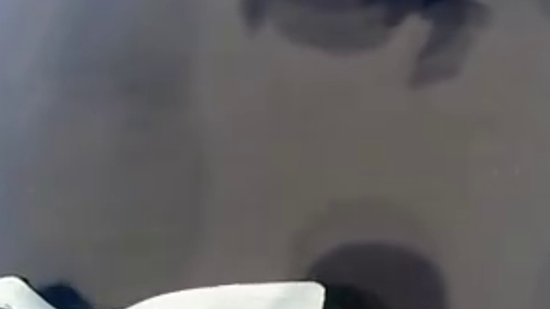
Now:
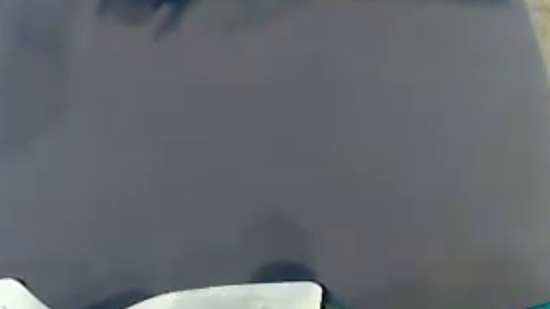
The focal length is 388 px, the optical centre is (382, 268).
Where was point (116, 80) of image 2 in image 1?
[338, 178]
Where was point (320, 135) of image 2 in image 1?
out of view
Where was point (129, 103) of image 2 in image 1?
[387, 244]
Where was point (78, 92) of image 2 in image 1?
[233, 201]
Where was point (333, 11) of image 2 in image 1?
out of view
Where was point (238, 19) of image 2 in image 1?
out of view
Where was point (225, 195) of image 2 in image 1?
out of view
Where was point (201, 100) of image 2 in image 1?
out of view
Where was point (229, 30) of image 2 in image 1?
out of view
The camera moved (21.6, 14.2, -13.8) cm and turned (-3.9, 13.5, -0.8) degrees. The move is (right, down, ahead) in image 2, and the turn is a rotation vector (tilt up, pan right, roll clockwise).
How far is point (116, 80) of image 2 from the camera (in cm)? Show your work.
Same point in image 1: (338, 178)
Lens distortion: too large to triangulate
Depth ≈ 29.4 cm
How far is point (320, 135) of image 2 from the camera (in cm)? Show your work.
Same point in image 1: out of view, so can't triangulate
Depth ≈ 35.7 cm
